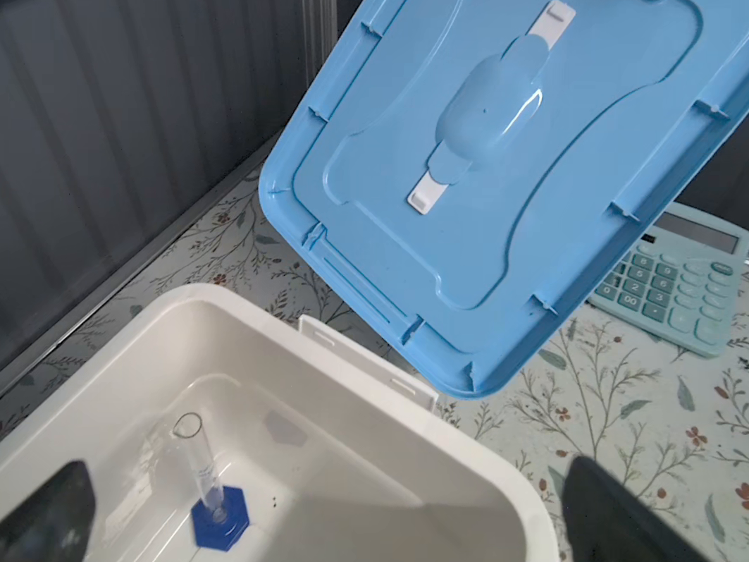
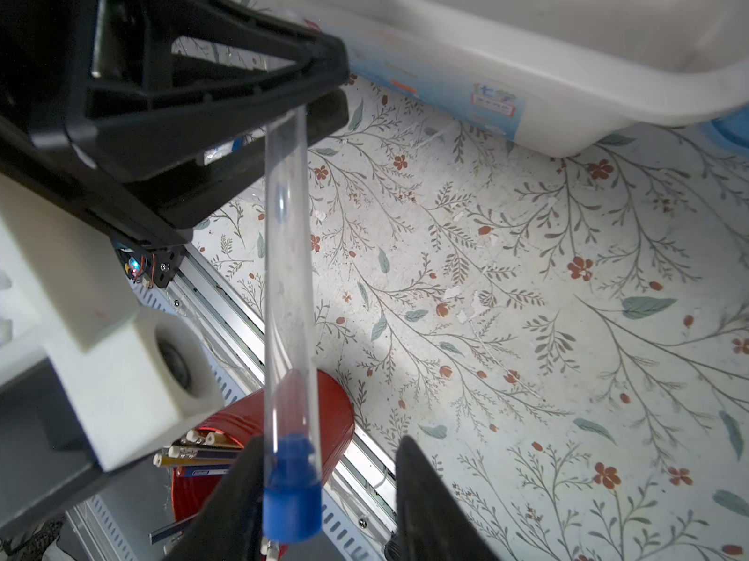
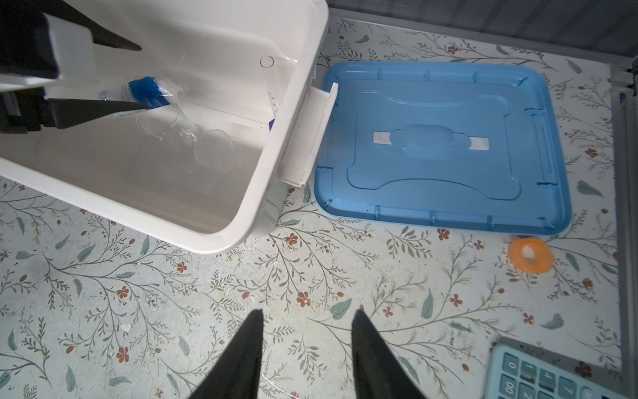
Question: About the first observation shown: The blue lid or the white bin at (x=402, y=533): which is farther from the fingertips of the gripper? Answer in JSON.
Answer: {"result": "blue lid"}

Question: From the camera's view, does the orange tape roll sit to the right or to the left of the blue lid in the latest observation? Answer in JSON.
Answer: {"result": "right"}

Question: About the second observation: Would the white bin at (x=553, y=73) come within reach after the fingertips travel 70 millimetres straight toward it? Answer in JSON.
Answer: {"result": false}

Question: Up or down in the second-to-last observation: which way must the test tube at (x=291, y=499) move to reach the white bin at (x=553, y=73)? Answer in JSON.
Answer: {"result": "up"}

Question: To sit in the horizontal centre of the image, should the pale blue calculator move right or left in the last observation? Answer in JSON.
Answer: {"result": "left"}

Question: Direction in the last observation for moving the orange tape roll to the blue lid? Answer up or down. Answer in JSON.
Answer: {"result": "up"}

